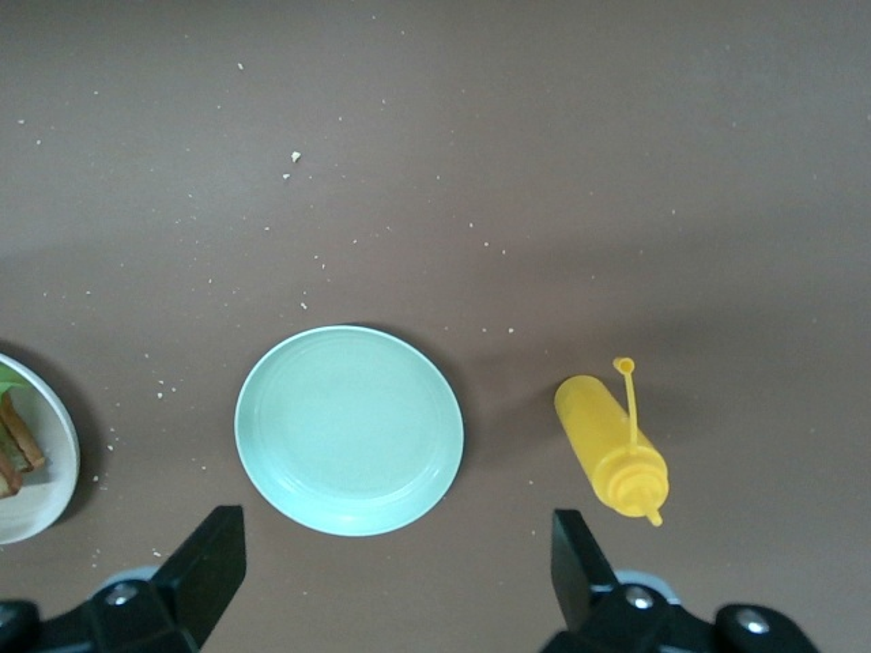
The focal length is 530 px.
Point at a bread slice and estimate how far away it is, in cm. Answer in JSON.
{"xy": [10, 418], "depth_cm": 46.9}
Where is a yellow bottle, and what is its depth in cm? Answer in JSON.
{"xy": [628, 472], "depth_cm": 32.6}
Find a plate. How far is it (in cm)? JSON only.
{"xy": [349, 421], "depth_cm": 47.3}
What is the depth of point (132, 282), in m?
0.453
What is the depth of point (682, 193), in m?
0.425
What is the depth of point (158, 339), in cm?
46.5
